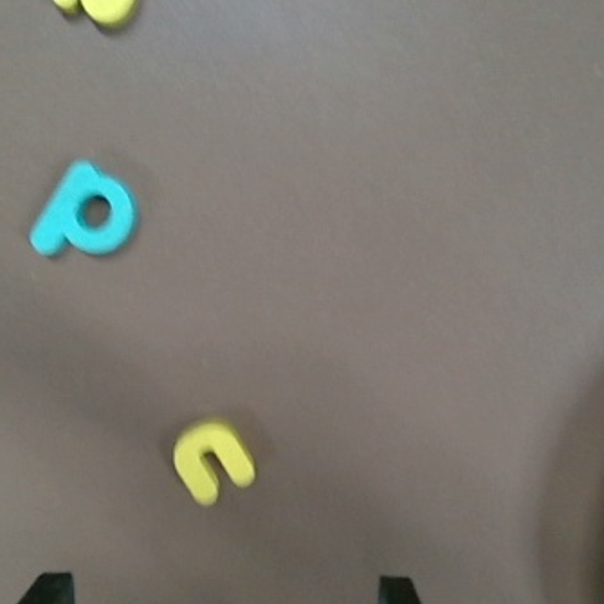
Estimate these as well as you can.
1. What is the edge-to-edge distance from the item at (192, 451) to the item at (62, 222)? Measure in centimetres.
6.3
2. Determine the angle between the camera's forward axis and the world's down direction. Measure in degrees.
9
